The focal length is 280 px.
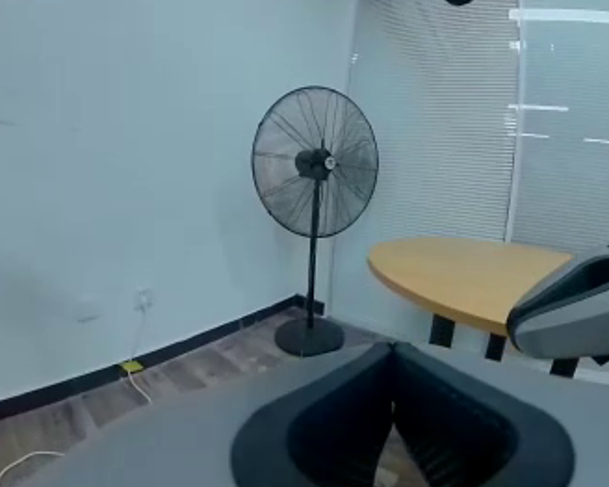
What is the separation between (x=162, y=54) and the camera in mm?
1128

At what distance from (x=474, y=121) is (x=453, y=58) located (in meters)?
0.414

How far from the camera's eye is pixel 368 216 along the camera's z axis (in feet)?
5.764

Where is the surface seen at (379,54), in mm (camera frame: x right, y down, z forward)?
(421, -1217, 1532)

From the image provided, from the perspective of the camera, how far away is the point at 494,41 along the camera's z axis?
42.38 inches

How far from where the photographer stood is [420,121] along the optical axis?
56.82 inches

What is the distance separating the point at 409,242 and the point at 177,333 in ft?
4.189

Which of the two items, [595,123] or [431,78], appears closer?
[595,123]

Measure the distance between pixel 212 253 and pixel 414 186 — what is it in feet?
3.958

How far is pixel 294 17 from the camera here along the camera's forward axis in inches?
60.93

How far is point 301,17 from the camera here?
1.587 metres

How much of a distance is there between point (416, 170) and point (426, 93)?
468 mm

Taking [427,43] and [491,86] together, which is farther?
[427,43]

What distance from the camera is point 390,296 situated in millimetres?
1726

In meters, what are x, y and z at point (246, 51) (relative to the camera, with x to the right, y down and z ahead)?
(-0.382, -1.047, 1.413)

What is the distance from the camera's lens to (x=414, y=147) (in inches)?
58.71

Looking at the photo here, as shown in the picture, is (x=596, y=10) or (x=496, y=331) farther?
(x=596, y=10)

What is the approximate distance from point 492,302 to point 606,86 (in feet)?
4.741

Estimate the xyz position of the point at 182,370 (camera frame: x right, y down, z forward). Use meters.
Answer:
(-0.633, 0.635, 1.412)

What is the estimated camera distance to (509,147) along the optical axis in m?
1.149

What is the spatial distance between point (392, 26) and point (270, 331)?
2.121 m
